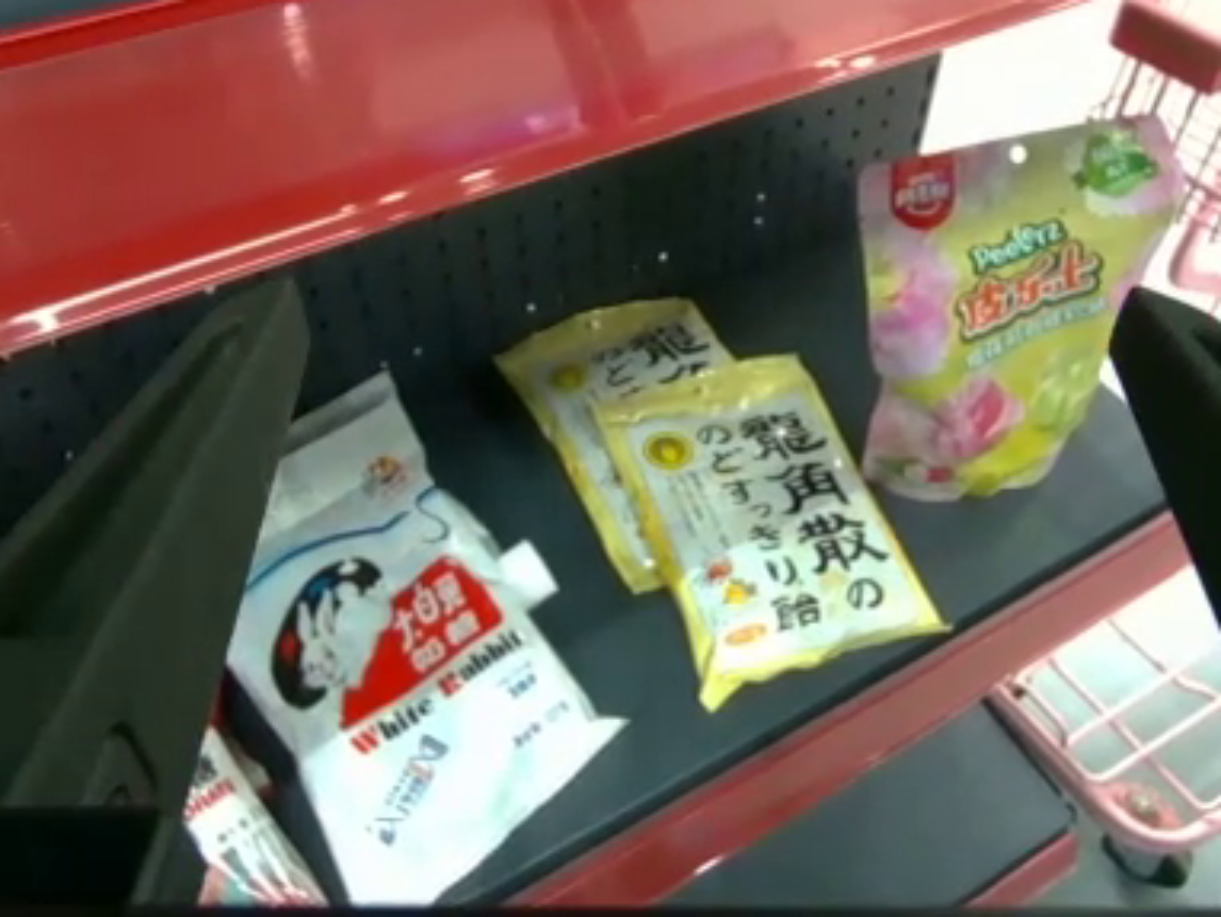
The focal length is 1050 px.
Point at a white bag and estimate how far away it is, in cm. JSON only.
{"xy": [401, 672], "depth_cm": 47.5}
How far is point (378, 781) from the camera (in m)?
0.45
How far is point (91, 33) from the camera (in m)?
0.14
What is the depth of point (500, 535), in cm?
56.5
